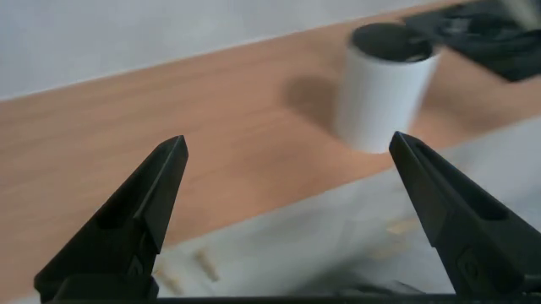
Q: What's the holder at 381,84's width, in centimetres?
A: 13.5 cm wide.
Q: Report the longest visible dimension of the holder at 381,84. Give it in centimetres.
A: Approximately 22.8 cm.
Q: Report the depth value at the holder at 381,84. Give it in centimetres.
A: I'd say 41.8 cm.
